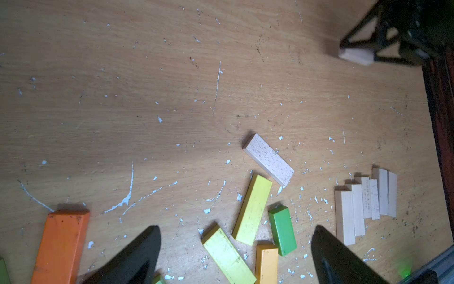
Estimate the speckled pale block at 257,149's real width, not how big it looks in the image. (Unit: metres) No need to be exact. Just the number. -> 0.03
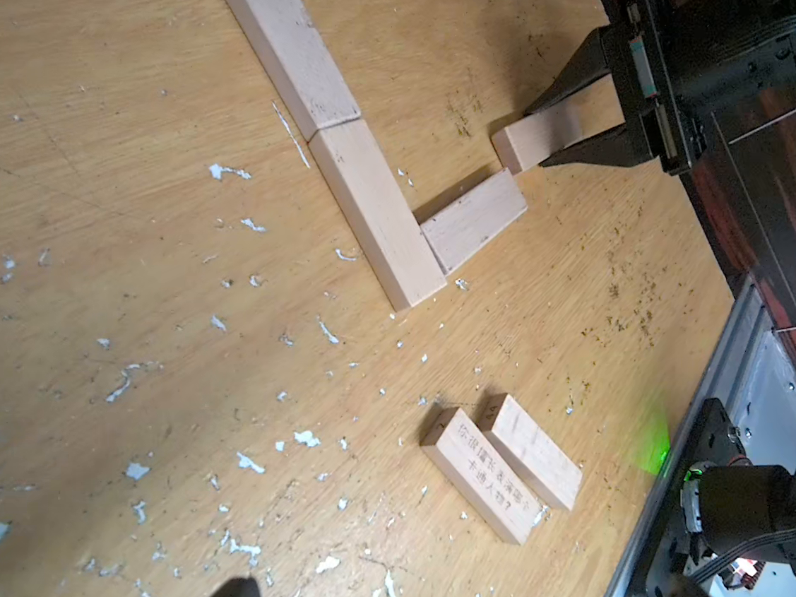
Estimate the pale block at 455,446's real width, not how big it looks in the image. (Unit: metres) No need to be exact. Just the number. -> 0.03
